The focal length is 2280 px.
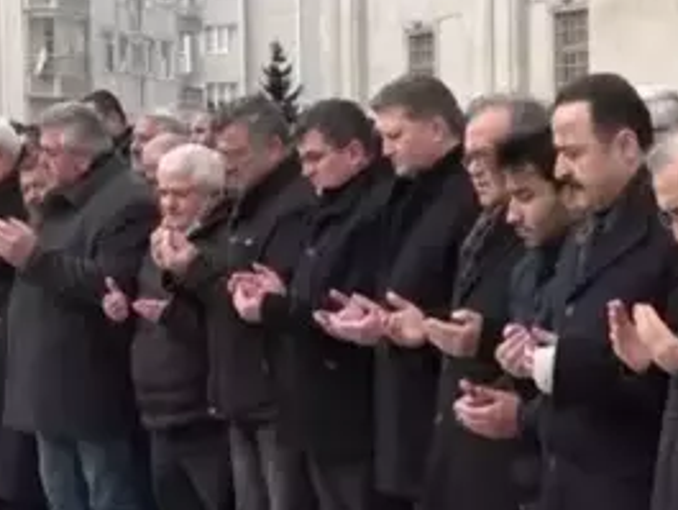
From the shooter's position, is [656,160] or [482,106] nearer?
[656,160]

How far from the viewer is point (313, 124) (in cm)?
736

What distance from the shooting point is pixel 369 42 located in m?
30.7

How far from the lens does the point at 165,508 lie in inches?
331

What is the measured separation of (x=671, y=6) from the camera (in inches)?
837

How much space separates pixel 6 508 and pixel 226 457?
2.00 m

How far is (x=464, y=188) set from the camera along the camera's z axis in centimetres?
696

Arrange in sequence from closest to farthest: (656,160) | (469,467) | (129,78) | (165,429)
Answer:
(656,160)
(469,467)
(165,429)
(129,78)

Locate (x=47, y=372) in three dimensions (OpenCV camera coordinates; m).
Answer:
(-1.10, 0.44, 8.58)

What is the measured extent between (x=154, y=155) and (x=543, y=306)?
3539mm

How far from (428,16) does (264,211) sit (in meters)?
21.4

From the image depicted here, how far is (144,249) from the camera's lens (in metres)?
8.54

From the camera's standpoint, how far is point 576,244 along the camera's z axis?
596 centimetres

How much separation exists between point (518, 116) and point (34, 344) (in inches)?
117

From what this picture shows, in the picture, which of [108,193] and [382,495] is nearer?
[382,495]

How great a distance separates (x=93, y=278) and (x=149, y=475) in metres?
0.90

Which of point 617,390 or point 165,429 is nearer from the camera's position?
point 617,390

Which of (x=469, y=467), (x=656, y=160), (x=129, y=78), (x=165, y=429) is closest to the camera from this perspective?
(x=656, y=160)

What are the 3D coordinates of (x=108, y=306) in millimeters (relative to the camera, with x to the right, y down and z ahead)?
(-841, 187, 8335)

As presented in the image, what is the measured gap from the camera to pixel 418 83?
697 centimetres

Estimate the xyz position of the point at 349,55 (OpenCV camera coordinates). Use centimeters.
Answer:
(14, -270, 3091)

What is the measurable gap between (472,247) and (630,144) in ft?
2.89

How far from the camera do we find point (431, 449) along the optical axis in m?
6.65
